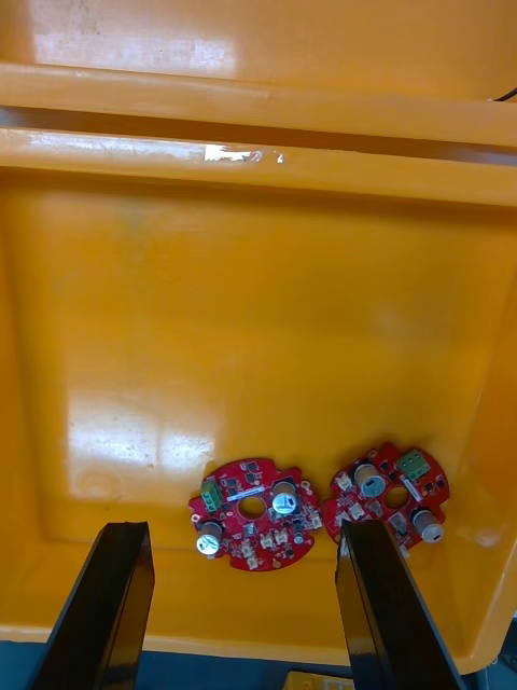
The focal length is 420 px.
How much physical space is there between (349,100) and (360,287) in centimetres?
11.2

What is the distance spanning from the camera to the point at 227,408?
0.919ft

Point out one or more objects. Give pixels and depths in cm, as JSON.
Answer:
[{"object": "boards", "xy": [256, 524], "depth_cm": 30.2}]

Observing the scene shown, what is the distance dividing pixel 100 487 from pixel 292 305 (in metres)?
0.194

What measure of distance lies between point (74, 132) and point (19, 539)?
11.09 inches

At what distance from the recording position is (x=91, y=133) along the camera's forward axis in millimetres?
168

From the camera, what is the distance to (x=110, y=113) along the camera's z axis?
16.2cm

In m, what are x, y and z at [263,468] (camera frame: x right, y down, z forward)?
(0.010, 0.093, 0.293)

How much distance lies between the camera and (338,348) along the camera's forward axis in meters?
0.263

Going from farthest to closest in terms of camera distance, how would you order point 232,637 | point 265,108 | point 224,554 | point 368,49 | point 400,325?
point 224,554 > point 232,637 > point 400,325 > point 368,49 > point 265,108

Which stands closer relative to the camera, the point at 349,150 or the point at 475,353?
the point at 349,150

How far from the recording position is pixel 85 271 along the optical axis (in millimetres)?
250

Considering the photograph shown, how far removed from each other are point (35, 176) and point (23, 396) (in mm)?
142

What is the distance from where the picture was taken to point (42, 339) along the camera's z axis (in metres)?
0.266

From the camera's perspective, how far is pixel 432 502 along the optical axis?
11.78 inches

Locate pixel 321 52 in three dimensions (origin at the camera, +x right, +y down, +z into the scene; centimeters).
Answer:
(3.7, -14.1, 20.9)

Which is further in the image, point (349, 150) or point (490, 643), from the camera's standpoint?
point (490, 643)

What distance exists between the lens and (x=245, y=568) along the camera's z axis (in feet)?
1.017
